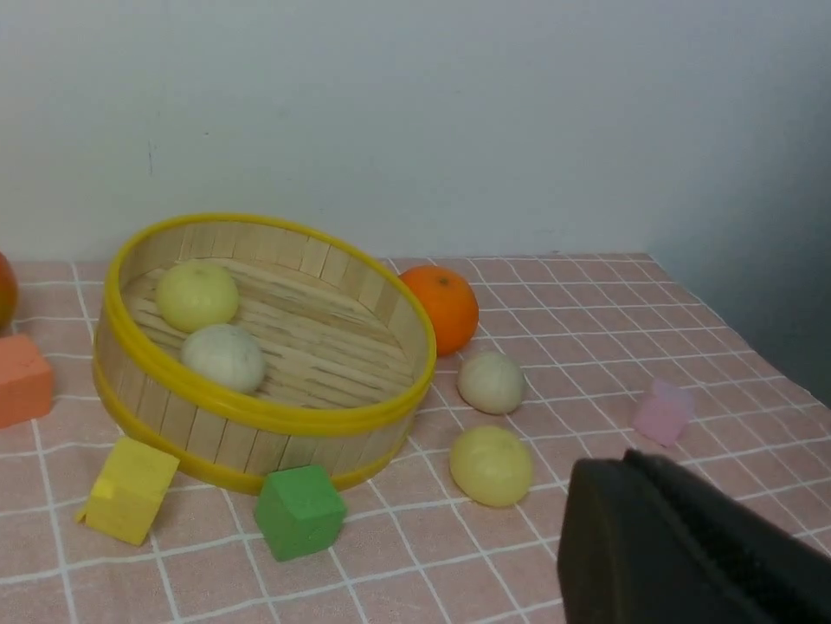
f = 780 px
**The yellow block seen at x=118, y=512 and the basket seen at x=333, y=317: distance?**
24.3cm

**Quick check: how far is the lilac block seen at x=664, y=412 from the orange seen at x=437, y=284?**
20.2cm

**From this photo, how wide is the basket seen at x=333, y=317?**
20.3cm

**Set the gripper width for the yellow block seen at x=118, y=512: how wide is it?**
3.4cm

**Please estimate the real-world length of the yellow block seen at x=118, y=512, taking its longest visible dimension.**
4.9cm

**Please report the distance between the lens and the basket seen at x=333, y=317.**
58.8cm

**between the lilac block seen at x=664, y=412 and the yellow block seen at x=118, y=512 which is further from camera**
the lilac block

